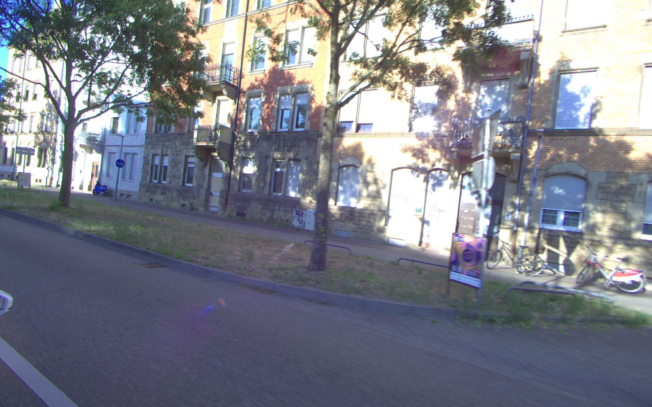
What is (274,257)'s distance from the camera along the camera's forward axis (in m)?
8.61

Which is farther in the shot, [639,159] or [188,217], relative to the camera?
[188,217]

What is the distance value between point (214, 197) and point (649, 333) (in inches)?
805

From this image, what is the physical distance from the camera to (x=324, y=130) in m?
6.84

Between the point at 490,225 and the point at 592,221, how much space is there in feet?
10.5

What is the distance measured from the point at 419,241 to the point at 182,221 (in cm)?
1058

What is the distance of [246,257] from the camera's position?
24.8 feet

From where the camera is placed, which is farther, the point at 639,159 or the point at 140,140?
the point at 140,140

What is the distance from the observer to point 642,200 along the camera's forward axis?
10.9 m

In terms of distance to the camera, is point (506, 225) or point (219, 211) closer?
point (506, 225)

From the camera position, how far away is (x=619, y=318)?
20.9ft

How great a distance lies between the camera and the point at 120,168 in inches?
936

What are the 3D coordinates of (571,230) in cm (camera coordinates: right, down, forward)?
(876, 62, 1202)

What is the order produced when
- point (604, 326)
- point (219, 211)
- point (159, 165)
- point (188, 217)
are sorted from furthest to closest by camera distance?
1. point (159, 165)
2. point (219, 211)
3. point (188, 217)
4. point (604, 326)

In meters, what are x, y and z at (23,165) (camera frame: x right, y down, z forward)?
(-33.33, -4.99, 36.81)

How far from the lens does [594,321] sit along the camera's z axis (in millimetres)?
6143

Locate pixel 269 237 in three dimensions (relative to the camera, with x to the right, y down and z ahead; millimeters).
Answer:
(-2345, 961, 13647)

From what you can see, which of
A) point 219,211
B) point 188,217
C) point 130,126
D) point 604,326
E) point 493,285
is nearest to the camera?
point 604,326

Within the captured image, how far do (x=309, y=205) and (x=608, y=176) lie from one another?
476 inches

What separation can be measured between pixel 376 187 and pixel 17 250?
1243 cm

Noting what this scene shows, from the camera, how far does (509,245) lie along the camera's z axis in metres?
12.7

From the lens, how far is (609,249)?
11220 mm

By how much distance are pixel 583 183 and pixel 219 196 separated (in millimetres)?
18237
